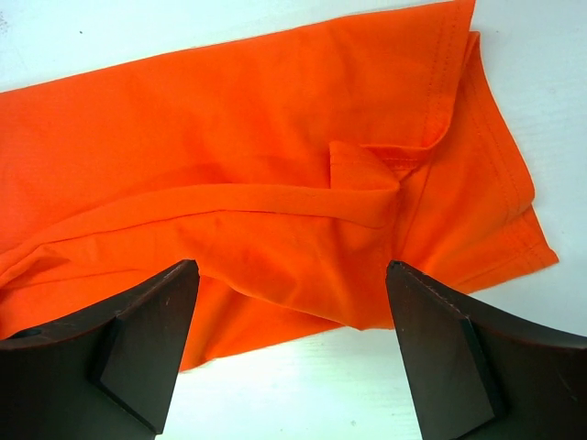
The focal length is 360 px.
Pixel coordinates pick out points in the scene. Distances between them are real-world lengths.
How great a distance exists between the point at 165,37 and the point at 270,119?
4.30 inches

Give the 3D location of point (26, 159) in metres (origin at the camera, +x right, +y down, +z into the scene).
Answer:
(-0.212, -0.048, 0.286)

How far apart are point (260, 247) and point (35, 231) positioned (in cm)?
20.5

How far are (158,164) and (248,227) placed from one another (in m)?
0.106

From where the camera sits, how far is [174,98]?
0.257 m

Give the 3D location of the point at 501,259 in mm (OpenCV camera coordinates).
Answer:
(134, 26, 227)

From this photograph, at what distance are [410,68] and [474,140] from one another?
6.1 cm

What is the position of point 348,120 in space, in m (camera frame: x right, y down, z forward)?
(0.036, -0.061, 0.225)

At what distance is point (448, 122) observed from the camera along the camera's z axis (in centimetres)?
21.2

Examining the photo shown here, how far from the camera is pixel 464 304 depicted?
0.304 ft

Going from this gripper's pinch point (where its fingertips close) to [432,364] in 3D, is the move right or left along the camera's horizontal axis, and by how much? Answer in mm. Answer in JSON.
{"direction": "right", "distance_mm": 39}

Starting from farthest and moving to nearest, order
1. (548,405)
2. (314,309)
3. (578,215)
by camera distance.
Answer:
(578,215) → (314,309) → (548,405)

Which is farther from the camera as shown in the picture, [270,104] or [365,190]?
[270,104]

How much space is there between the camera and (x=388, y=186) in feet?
0.676

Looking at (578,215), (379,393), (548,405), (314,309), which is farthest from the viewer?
(379,393)

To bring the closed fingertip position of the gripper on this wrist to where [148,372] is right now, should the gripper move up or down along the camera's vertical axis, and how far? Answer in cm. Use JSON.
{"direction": "down", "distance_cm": 2.3}

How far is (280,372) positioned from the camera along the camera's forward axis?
0.876 ft

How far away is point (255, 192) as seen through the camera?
0.199m

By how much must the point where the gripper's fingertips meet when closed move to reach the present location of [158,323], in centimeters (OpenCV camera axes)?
(-4.0, 1.1, -4.1)

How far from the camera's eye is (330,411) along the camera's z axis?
0.859ft

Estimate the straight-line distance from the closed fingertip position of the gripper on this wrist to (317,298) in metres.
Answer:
0.059

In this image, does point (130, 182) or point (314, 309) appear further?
point (130, 182)

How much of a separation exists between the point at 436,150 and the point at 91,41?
0.877 ft

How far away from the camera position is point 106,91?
270mm

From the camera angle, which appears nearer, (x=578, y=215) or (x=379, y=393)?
(x=578, y=215)

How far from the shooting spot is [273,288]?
0.206m
